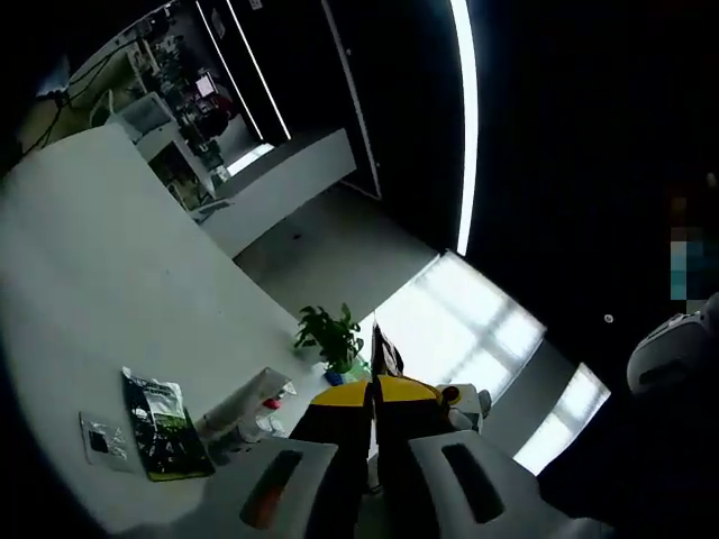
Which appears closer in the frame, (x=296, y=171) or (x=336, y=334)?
(x=336, y=334)

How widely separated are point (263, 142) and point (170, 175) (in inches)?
148.40

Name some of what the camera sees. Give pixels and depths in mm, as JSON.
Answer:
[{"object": "thin dark sachet", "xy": [385, 349], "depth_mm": 147}]

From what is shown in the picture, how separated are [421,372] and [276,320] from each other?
1.720 meters

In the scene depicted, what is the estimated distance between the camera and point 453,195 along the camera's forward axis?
262.6cm

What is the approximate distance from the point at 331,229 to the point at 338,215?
1.050ft

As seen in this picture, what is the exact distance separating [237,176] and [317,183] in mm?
1133

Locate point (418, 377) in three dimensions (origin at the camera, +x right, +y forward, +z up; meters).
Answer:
(0.569, 2.280, -1.141)

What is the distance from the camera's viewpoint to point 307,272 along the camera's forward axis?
3.250 meters

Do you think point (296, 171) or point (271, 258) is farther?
point (271, 258)

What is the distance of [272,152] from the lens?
2.866 metres

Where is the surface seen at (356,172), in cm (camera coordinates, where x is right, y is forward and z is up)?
(-13.2, 385.1, 166.8)

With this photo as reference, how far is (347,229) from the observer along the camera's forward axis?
3556 millimetres

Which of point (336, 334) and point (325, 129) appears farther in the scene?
point (325, 129)

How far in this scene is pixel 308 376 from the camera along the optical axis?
39.47 inches

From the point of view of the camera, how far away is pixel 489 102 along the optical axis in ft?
4.726

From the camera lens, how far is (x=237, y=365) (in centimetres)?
52.3

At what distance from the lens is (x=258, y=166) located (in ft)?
8.903
